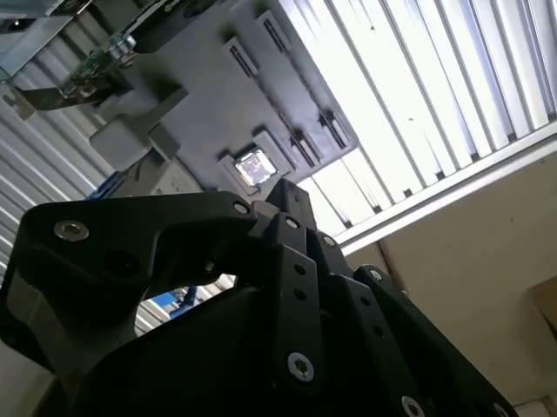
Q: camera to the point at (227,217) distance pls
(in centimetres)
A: About 10cm.
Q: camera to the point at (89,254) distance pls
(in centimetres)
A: About 7cm.
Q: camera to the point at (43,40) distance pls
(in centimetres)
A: About 31cm.
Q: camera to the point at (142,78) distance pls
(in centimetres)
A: About 33cm.
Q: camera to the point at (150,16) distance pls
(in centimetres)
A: About 24cm.
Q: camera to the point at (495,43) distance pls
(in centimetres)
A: About 32cm.
